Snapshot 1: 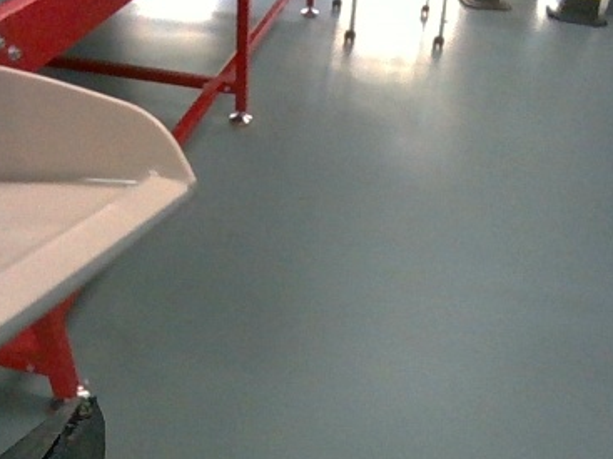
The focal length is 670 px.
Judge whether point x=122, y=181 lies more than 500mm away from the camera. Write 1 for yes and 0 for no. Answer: 0
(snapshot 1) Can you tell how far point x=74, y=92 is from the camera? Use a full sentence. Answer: Point x=74, y=92 has a depth from the camera of 295mm.
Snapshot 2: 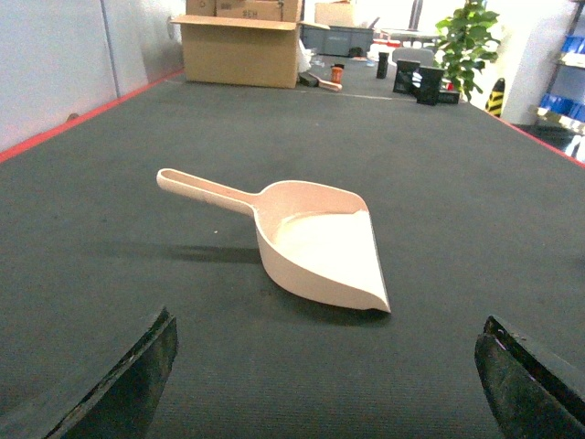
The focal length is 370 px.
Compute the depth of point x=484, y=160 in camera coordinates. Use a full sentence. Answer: From the lens, point x=484, y=160 is about 870mm away.
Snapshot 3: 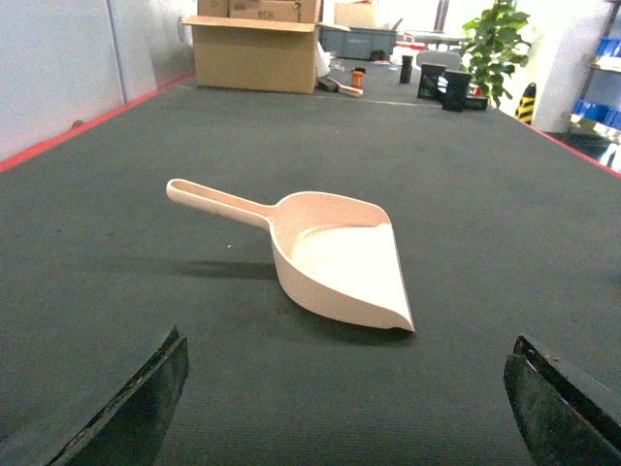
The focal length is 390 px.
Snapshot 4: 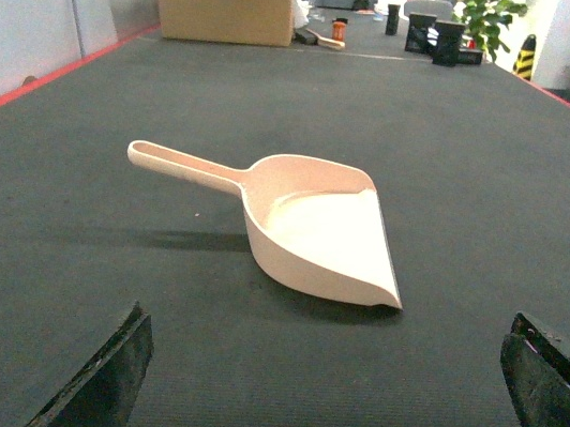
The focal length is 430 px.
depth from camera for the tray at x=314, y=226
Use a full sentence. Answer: The scene depth at the tray at x=314, y=226 is 513mm.
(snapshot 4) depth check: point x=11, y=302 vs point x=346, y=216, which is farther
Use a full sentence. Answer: From the camera's viewpoint, the farther of point x=11, y=302 and point x=346, y=216 is point x=346, y=216.
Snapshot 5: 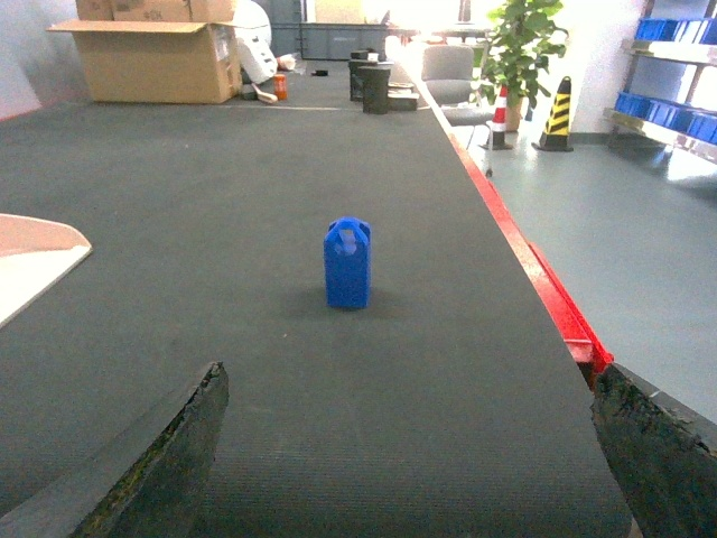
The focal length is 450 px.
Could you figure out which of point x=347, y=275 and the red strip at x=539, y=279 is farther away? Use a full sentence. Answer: Of point x=347, y=275 and the red strip at x=539, y=279, the camera is farther from the red strip at x=539, y=279.
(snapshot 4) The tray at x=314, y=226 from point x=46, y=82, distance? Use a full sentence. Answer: The tray at x=314, y=226 and point x=46, y=82 sit about 949mm from each other.
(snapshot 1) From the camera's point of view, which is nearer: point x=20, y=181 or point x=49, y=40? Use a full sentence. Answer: Looking at point x=20, y=181 and point x=49, y=40, the camera sits closer to point x=20, y=181.
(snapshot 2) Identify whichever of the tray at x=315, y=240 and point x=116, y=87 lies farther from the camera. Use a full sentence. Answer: Of the two, the tray at x=315, y=240 and point x=116, y=87, the farther is point x=116, y=87.
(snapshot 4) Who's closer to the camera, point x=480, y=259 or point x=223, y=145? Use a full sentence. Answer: Weighing point x=480, y=259 against point x=223, y=145 for camera distance, the nearer is point x=480, y=259.
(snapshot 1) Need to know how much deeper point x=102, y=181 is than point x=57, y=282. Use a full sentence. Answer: Relative to point x=57, y=282, point x=102, y=181 is further back by 68mm.
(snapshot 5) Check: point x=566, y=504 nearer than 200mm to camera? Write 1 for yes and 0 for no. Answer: 0
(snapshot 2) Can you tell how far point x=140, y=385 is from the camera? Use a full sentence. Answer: Seen from the camera, point x=140, y=385 lies at a depth of 82mm.
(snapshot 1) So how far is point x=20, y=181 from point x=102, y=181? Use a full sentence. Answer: The segment joining point x=20, y=181 and point x=102, y=181 has a length of 39mm.
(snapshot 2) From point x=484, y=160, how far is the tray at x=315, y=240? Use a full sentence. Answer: A straight line from point x=484, y=160 to the tray at x=315, y=240 would be 576mm long.
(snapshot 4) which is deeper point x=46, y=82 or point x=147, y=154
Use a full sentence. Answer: Between point x=46, y=82 and point x=147, y=154, the one lying at greater depth is point x=46, y=82.
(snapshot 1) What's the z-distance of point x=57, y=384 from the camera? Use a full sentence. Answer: In camera coordinates, point x=57, y=384 has a depth of 1306mm.
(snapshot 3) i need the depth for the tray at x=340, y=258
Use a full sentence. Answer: The distance between the lens and the tray at x=340, y=258 is 509mm.
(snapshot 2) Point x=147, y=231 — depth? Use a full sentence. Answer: The camera sees point x=147, y=231 at a depth of 524mm.
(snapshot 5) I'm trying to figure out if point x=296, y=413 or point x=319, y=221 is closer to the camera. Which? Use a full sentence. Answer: Measured from the camera, the closer of point x=296, y=413 and point x=319, y=221 is point x=296, y=413.
